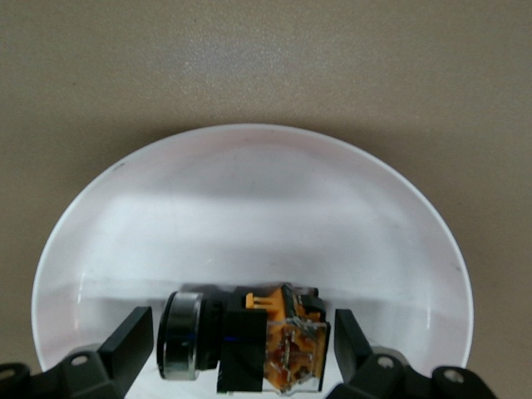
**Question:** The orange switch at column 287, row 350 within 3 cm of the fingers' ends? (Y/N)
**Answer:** N

